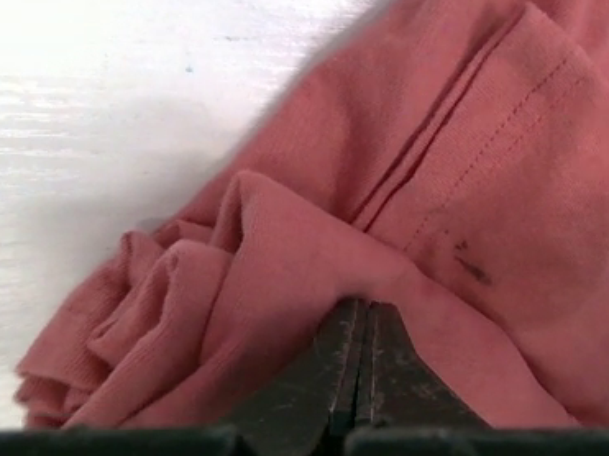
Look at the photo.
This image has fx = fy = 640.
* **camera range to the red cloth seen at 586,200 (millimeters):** 150
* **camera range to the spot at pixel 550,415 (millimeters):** 179
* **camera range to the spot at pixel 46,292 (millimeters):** 154
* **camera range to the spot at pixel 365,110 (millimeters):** 144
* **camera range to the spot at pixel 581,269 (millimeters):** 161
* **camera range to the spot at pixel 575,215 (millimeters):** 152
